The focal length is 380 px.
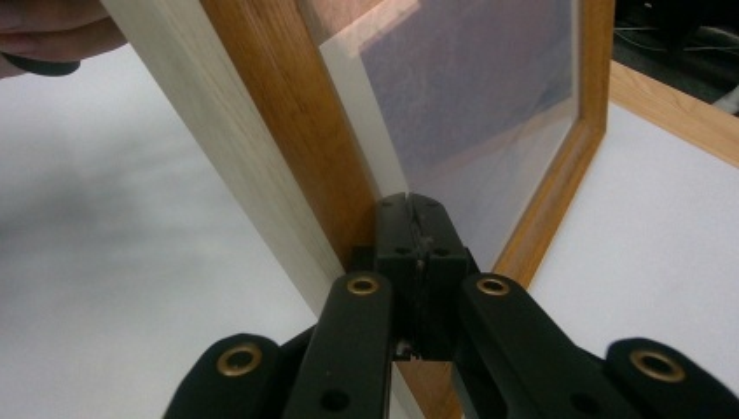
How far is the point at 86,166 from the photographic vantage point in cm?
27.1

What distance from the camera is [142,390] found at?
0.179 metres

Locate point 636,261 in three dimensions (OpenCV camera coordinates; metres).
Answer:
(0.157, 0.030, 0.222)

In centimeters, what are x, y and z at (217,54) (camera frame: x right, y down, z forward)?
(-2.8, -2.8, 6.9)

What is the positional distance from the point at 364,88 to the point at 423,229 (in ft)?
0.128

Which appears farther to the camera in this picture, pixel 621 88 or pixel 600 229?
pixel 621 88

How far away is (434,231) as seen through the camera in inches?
3.48

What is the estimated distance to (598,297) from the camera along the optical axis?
0.681ft

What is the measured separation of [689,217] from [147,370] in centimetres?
32.6

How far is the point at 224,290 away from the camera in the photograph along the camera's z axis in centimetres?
21.1

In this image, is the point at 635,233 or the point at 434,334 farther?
the point at 635,233

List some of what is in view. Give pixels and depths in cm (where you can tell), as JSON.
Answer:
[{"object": "orange-brown moulding", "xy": [287, 131], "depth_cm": 8.2}, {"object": "clear pane", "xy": [488, 105]}]

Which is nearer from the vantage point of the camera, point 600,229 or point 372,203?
point 372,203

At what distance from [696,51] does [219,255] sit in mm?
1961

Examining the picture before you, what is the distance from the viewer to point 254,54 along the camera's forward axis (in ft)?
0.242

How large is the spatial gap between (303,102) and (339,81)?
0.040ft

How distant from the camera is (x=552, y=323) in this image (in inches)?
2.39

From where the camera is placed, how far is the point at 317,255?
0.311 feet
